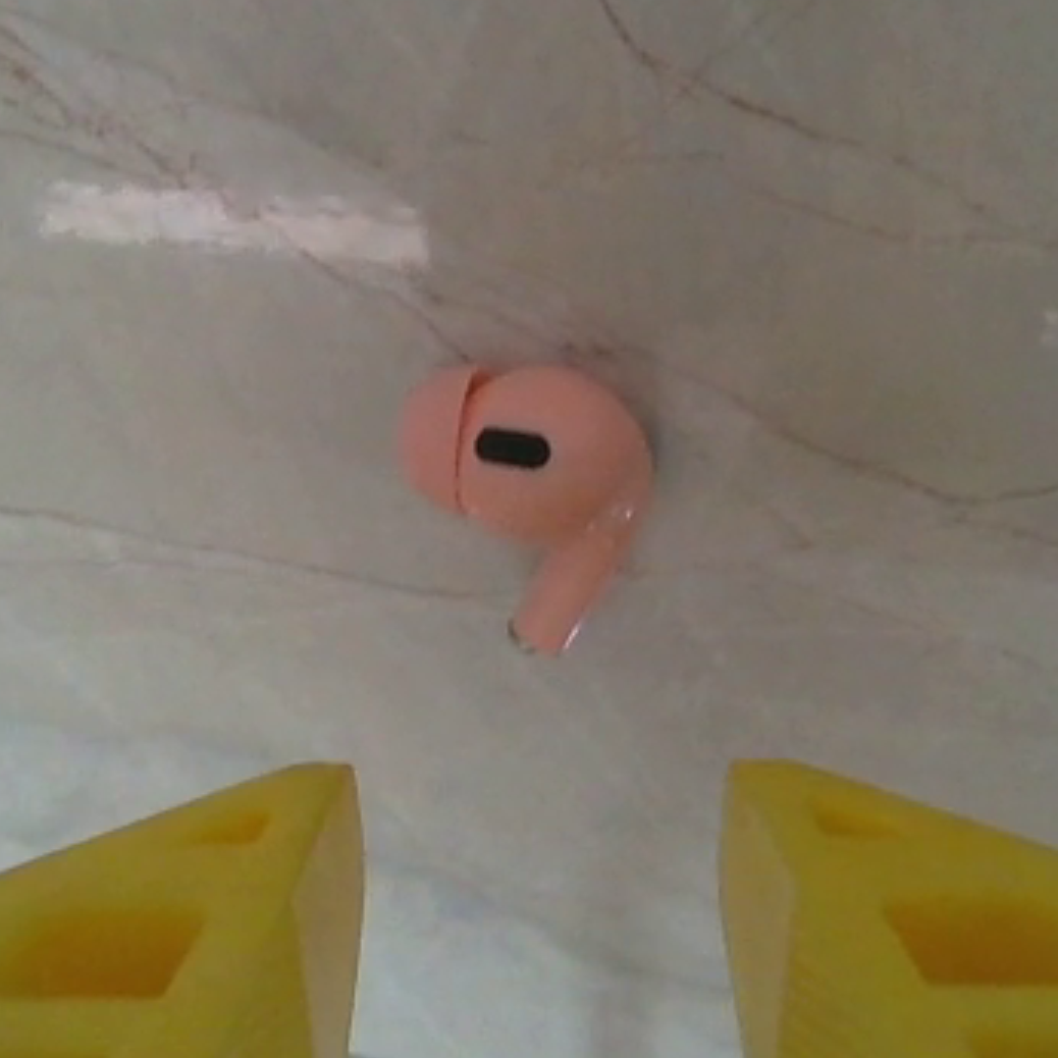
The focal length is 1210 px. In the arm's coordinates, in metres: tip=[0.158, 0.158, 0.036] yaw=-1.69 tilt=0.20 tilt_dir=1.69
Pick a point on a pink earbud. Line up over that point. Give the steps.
Pink earbud: at (527, 451)
Where the gripper would land: (587, 603)
Error right in the picture: about -0.005 m
Error up in the picture: about 0.019 m
Picture right, in the arm's axes = (cos(yaw), sin(yaw)) = (cos(-1.69), sin(-1.69)) = (-0.119, -0.993)
Picture up, in the arm's axes = (-sin(yaw), cos(yaw)) = (0.993, -0.119)
Move = error right * picture right + error up * picture up = -0.005 * (-0.119, -0.993) + 0.019 * (0.993, -0.119) = (0.019, 0.003) m
Target = tip + move = (0.158, 0.158) + (0.019, 0.003) = (0.177, 0.161) m
Length of the move = sqrt(0.019^2 + 0.003^2) = 0.019 m
Lined up already (within 0.02 m)? 0.019 < 0.02, so yes
